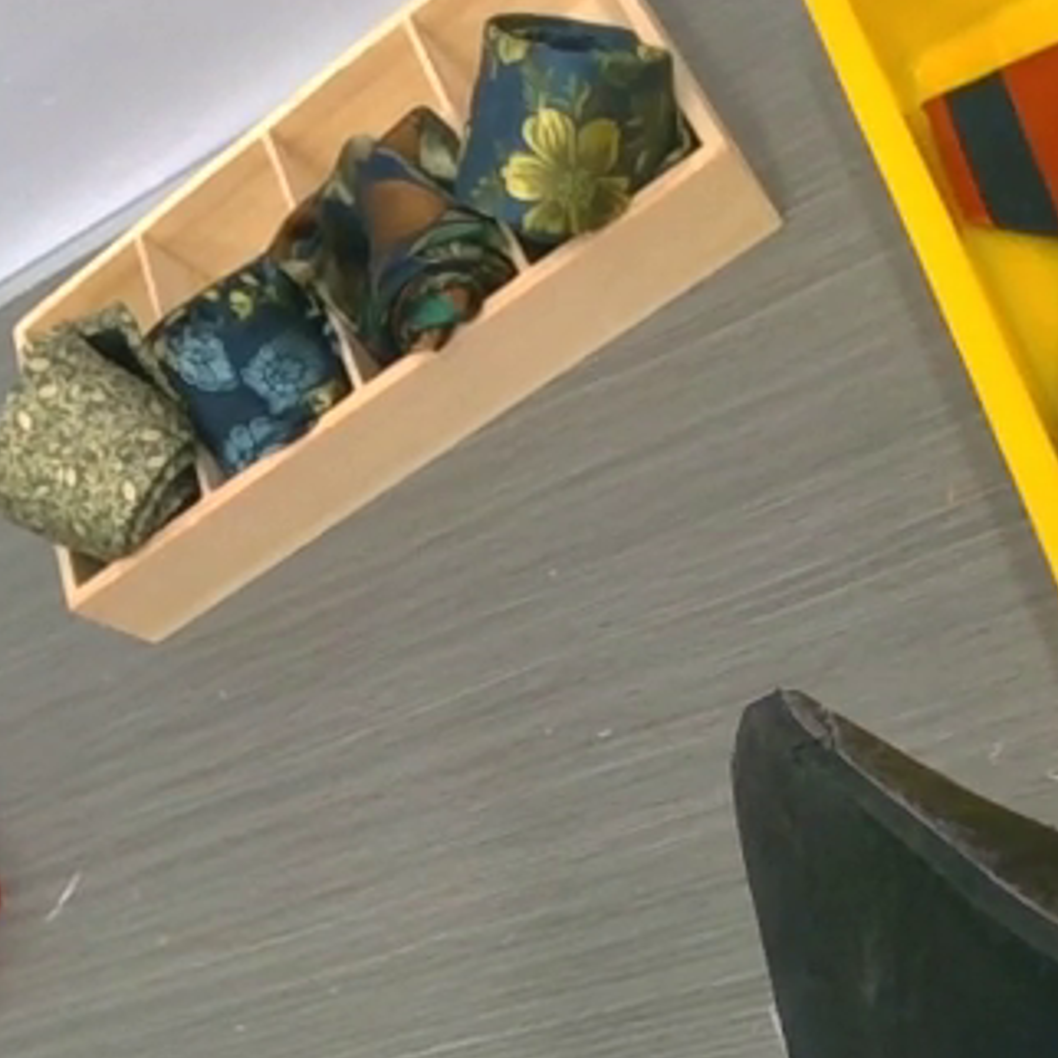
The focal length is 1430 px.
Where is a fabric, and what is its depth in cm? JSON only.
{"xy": [579, 129], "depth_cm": 45.1}
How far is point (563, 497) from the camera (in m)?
0.52
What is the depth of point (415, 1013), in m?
0.49
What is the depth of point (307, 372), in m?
0.53
